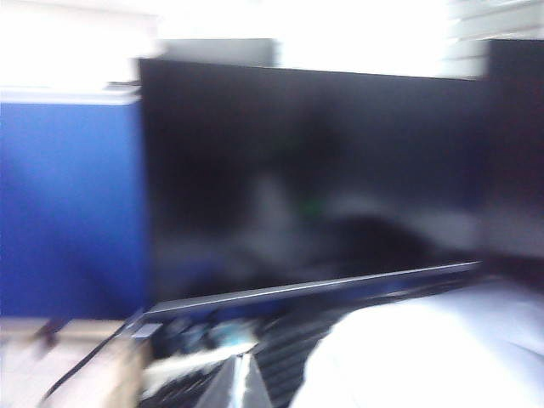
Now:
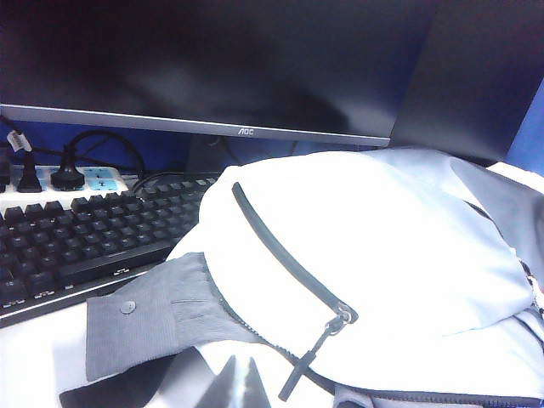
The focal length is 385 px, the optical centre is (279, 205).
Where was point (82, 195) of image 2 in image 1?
[218, 356]
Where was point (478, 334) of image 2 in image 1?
out of view
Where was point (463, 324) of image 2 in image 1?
out of view
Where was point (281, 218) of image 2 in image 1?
[370, 387]
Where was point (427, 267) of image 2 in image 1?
out of view
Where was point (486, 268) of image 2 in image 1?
out of view
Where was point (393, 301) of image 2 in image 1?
out of view
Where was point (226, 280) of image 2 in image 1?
out of view
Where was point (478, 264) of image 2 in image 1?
out of view
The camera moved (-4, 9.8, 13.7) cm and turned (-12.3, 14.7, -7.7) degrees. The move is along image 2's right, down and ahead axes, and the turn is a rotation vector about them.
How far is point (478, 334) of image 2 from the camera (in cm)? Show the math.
Same point in image 1: out of view, so can't triangulate
Depth by eye ≈ 31.2 cm
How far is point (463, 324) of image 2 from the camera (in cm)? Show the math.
Same point in image 1: out of view, so can't triangulate
Depth by eye ≈ 30.8 cm
